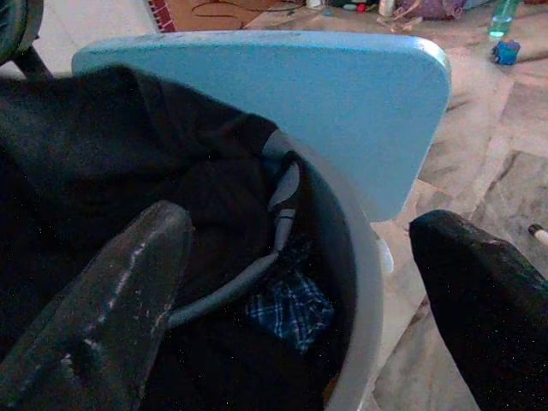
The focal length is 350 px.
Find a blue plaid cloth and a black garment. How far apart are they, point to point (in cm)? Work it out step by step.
Blue plaid cloth: pixel (289, 307), depth: about 25.2 cm
Black garment: pixel (488, 295), depth: about 7.0 cm
Difference across the image: about 6.5 cm
Depth difference = 25.2 - 7.0 = 18.2 cm
Straight-line distance = sqrt(difference across the image^2 + depth difference^2) = sqrt(6.5^2 + 18.2^2) = 19.3 cm
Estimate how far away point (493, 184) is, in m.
0.916
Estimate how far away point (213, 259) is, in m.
0.219
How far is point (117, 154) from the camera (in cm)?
24.9
